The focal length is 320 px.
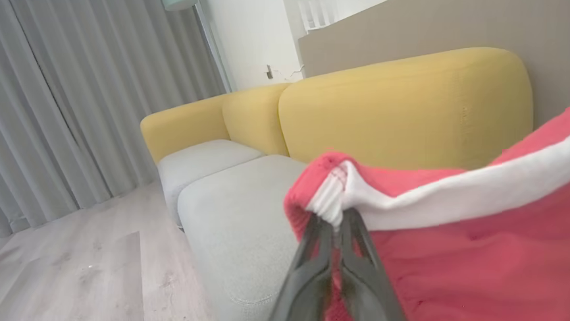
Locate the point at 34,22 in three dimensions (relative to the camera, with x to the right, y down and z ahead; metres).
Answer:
(-2.128, -1.176, 3.096)

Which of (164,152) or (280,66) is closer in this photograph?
(280,66)

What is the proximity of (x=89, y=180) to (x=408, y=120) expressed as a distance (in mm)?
3331

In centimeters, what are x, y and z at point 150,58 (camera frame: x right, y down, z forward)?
(-130.9, -99.8, 347.8)

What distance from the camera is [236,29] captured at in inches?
107.60

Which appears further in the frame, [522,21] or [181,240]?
[181,240]

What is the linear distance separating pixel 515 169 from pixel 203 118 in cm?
283.2

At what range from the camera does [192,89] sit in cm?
366.2

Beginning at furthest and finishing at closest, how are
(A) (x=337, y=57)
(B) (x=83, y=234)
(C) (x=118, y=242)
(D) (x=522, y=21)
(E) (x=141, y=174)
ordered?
(E) (x=141, y=174)
(B) (x=83, y=234)
(C) (x=118, y=242)
(A) (x=337, y=57)
(D) (x=522, y=21)

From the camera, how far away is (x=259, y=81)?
2.679 metres

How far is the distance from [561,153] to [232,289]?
27.04 inches

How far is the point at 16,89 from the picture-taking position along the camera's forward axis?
10.164ft

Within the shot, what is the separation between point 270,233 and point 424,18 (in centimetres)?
87.6

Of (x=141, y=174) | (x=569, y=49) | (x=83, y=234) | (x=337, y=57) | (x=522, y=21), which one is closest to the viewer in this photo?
(x=569, y=49)

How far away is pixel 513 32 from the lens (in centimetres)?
80.8

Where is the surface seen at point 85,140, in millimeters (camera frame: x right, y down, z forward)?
(-1866, -177, 3336)

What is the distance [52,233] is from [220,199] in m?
2.343

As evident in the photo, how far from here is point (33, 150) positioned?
3168mm

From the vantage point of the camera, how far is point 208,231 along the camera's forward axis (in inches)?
39.54

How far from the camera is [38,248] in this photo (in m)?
2.522

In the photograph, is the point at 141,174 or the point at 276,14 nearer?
the point at 276,14

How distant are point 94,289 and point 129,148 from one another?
208.7 centimetres

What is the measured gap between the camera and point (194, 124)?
110.52 inches
